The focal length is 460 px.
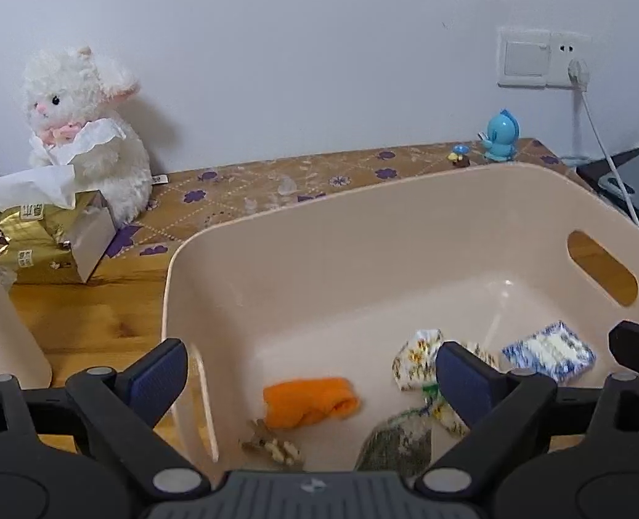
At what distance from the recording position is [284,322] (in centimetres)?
35.6

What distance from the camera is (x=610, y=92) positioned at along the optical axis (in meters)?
0.628

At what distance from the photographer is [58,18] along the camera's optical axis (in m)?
0.471

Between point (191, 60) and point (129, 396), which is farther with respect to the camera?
point (191, 60)

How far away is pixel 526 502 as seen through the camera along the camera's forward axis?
5.3 centimetres

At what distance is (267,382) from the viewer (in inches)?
13.22

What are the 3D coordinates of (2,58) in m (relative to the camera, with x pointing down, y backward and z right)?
(-0.277, -0.485, -0.446)

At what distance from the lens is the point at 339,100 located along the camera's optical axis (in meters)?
0.601

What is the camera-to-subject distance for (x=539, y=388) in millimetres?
90

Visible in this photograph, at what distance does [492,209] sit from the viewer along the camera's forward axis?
0.353m

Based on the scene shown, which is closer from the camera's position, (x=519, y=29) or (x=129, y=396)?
(x=129, y=396)

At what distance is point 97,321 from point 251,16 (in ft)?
1.327

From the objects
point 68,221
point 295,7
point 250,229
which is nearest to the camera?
point 250,229

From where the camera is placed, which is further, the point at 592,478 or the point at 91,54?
the point at 91,54

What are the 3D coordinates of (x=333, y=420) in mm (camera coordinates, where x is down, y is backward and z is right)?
(111, -304, 10)

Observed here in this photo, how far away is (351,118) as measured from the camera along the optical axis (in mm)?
619

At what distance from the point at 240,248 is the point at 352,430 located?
0.145 meters

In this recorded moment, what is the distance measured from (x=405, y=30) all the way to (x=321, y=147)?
0.204 metres

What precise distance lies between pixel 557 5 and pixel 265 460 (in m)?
0.684

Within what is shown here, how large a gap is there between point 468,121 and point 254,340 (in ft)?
1.576

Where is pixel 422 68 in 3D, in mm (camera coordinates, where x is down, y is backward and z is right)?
(-263, -584, 143)

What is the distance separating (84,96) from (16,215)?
15.7cm

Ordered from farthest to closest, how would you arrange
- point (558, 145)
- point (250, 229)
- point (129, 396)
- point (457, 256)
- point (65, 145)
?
point (558, 145) > point (65, 145) > point (457, 256) > point (250, 229) > point (129, 396)
